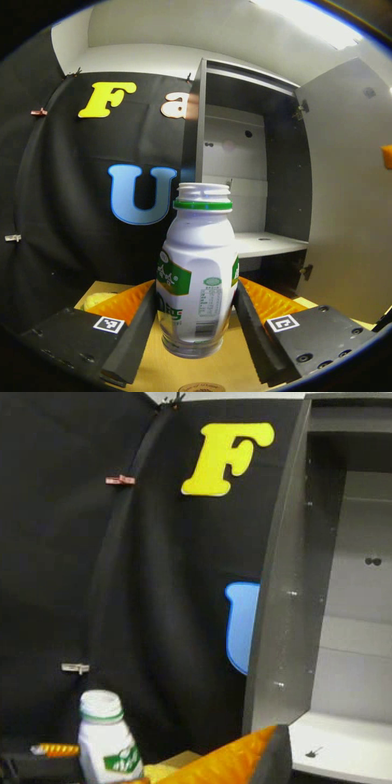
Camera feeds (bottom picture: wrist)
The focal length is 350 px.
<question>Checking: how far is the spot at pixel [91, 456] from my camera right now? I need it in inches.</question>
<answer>40.9in.</answer>
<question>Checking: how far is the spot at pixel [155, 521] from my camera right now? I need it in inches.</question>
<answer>43.3in.</answer>
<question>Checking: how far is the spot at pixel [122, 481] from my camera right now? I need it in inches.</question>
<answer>44.3in.</answer>
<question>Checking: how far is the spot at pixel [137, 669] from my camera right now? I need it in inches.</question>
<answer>42.1in.</answer>
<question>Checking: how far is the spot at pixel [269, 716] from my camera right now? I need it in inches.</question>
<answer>19.4in.</answer>
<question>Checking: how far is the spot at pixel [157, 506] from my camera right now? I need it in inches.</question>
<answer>43.7in.</answer>
